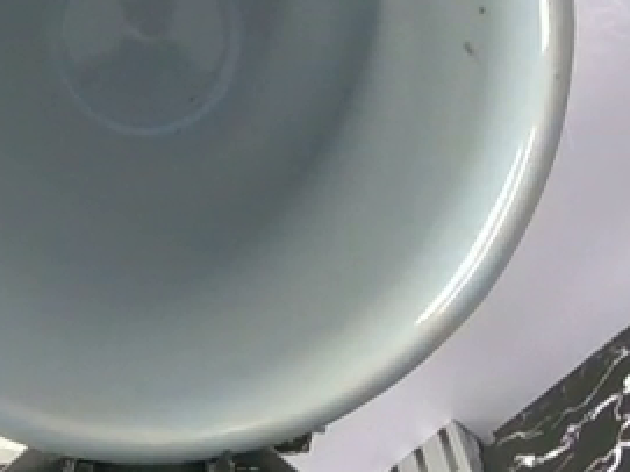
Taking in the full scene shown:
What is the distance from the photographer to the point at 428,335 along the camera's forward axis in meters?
0.103

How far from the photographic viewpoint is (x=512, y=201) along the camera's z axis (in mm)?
102

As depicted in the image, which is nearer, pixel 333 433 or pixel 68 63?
pixel 68 63

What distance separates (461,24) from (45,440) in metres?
0.066

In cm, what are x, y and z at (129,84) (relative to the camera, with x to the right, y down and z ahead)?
(-2.7, -2.1, 12.8)

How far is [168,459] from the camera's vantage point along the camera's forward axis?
100mm

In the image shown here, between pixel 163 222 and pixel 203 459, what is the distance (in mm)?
37

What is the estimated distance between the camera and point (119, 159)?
0.418ft

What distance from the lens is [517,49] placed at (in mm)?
103

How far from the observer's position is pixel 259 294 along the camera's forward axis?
0.114 meters

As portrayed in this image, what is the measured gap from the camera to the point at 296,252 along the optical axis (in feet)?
0.382

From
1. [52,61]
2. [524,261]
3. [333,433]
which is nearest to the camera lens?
[52,61]

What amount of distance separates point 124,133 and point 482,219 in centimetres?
5.3

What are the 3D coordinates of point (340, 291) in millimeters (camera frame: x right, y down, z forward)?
(3, 7, 110)

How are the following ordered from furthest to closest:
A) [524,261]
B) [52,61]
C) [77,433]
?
1. [524,261]
2. [52,61]
3. [77,433]

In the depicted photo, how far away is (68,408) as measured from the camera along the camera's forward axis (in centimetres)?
9.9

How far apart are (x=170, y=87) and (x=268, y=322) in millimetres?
39

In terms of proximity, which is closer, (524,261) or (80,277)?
(80,277)

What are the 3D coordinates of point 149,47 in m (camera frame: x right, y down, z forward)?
(-0.023, -0.026, 0.127)

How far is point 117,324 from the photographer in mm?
111

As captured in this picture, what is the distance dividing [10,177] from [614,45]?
2.190ft
